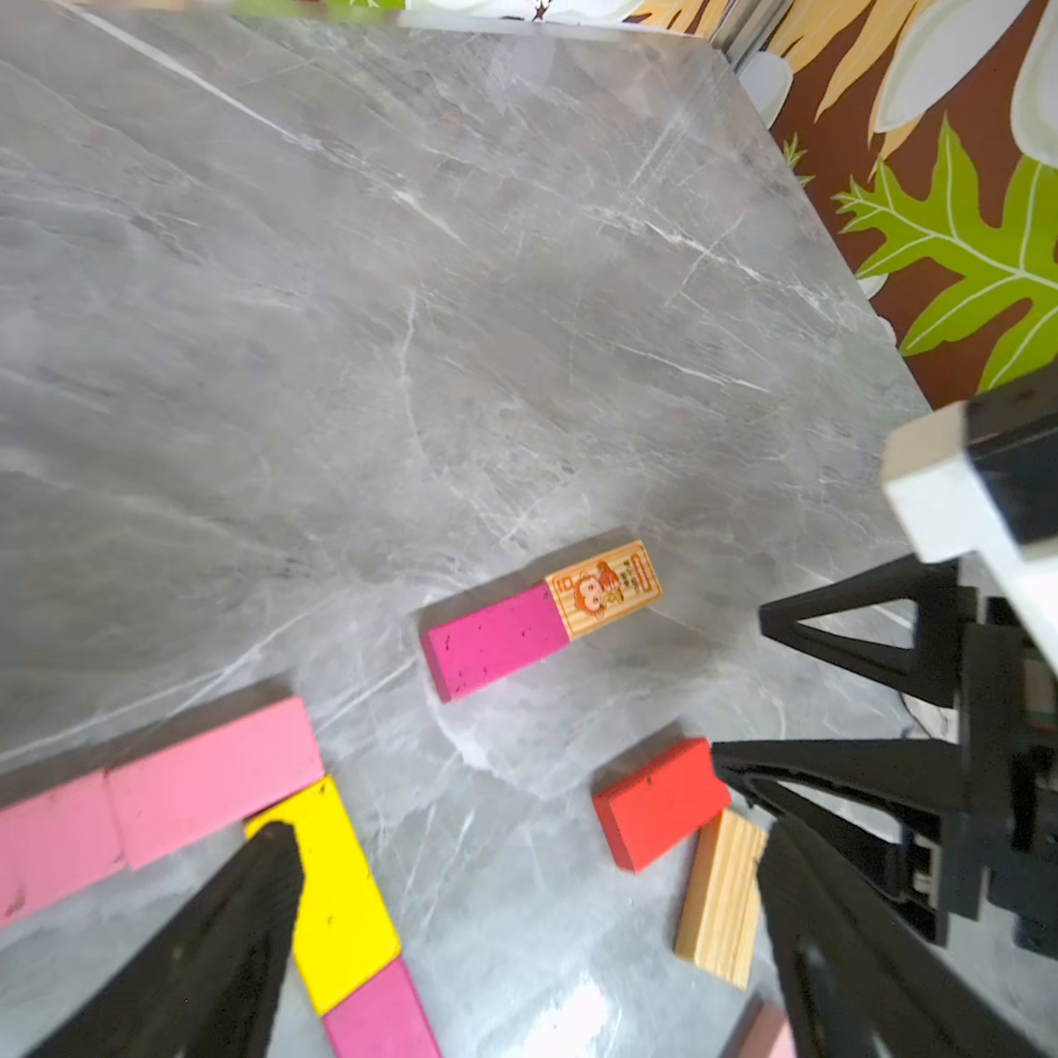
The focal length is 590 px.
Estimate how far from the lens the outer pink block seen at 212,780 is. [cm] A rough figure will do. 19 cm
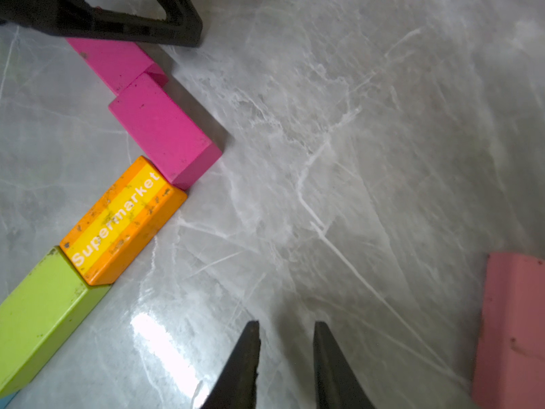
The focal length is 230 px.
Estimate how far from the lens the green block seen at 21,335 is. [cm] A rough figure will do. 11 cm
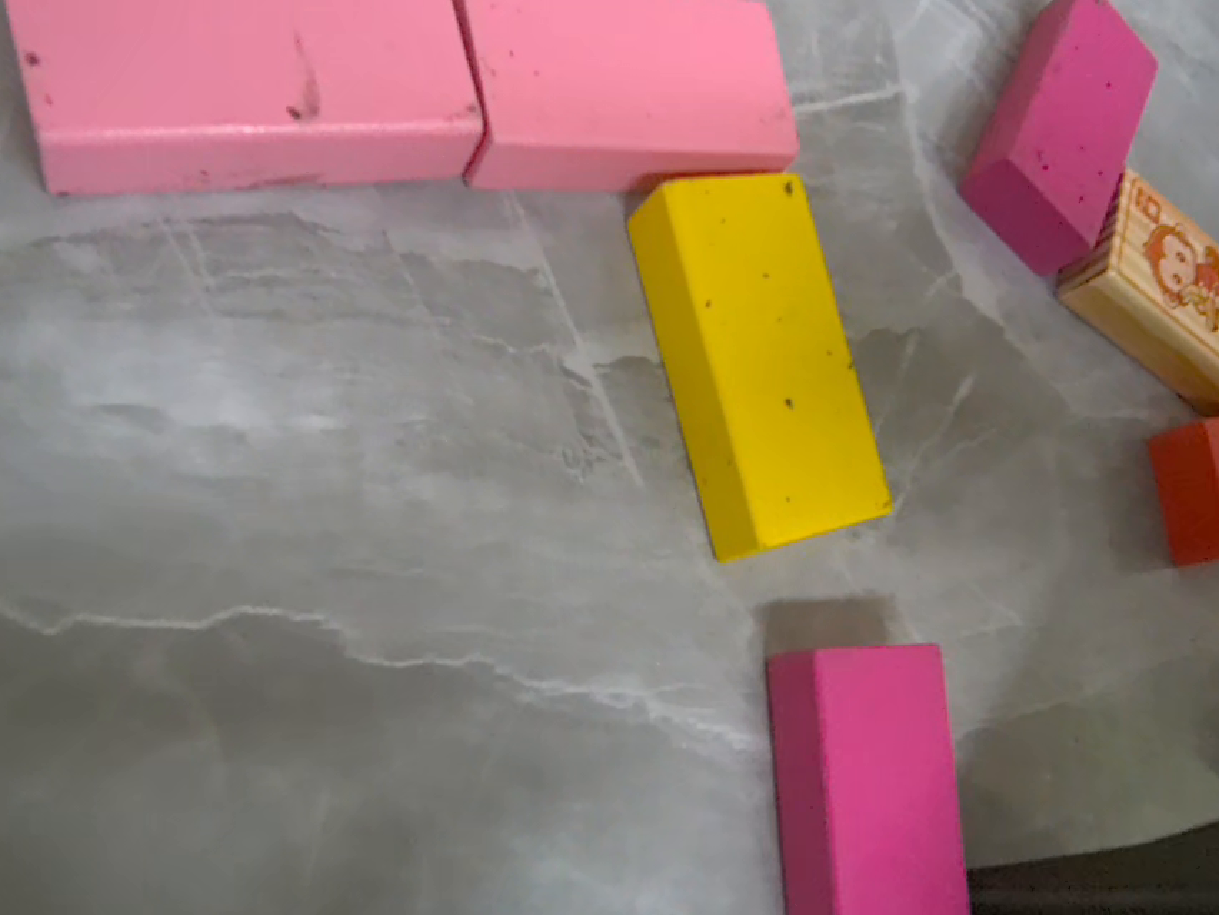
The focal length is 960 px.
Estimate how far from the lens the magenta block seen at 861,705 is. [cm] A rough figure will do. 16 cm
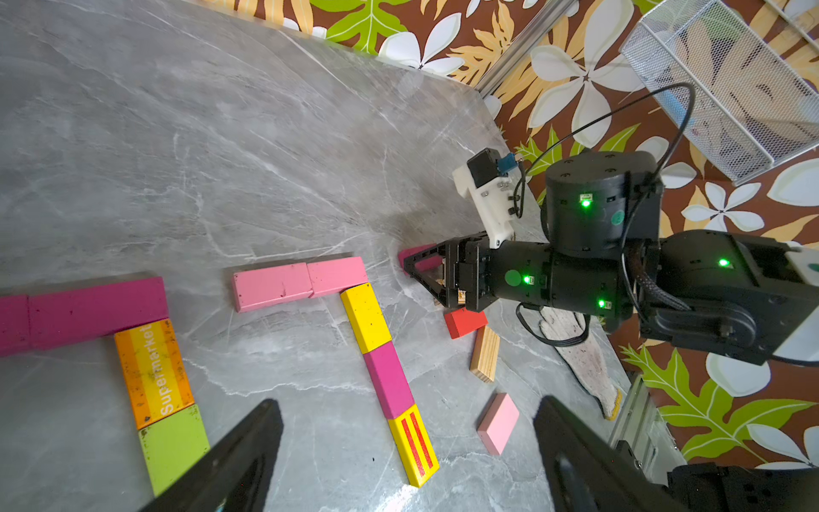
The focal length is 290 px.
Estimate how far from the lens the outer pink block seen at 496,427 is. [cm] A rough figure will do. 33 cm
